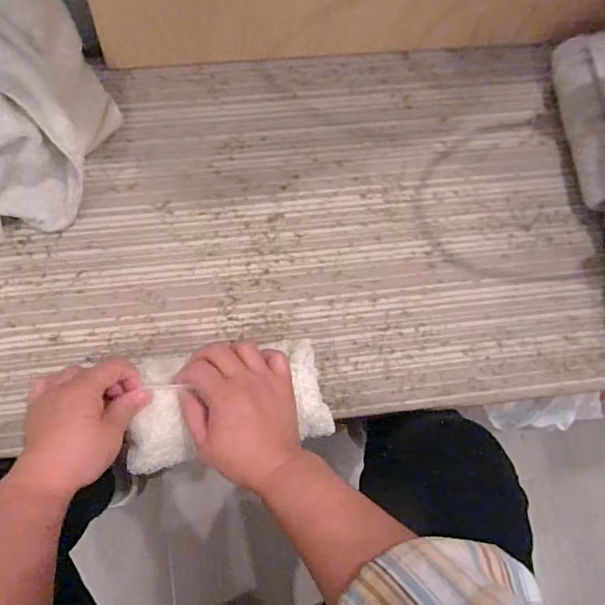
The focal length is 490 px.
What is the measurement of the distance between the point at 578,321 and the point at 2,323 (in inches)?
22.10

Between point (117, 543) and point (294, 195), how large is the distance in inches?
24.69

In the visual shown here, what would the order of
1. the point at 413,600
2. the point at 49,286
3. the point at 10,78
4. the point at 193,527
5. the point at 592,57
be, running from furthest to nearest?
the point at 193,527 > the point at 592,57 > the point at 49,286 > the point at 10,78 > the point at 413,600

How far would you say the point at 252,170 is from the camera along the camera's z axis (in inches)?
20.27

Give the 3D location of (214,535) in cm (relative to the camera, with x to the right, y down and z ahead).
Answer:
(-15.3, 40.0, 79.3)

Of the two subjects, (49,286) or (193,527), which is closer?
(49,286)

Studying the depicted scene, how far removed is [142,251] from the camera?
476mm

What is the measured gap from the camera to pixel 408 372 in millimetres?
487

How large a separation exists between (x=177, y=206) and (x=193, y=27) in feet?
0.535

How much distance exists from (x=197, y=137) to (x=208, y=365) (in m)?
0.260

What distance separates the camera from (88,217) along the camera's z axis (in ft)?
1.556

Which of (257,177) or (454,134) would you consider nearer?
(257,177)

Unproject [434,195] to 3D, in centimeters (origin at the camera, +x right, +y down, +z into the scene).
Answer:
(13.1, -10.6, 54.3)

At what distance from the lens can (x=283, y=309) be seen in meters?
0.482

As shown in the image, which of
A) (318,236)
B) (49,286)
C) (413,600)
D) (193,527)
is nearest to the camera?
(413,600)

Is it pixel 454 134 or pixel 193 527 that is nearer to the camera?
pixel 454 134

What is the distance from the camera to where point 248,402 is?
1.172ft

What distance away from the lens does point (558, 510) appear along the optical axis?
0.921 meters

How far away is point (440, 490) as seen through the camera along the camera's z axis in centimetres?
41.8

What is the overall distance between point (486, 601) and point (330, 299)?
0.295 metres

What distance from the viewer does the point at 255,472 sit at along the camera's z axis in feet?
1.105

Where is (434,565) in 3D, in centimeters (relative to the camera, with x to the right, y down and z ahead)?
(7.6, 15.3, 27.9)

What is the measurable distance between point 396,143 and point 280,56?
148 millimetres
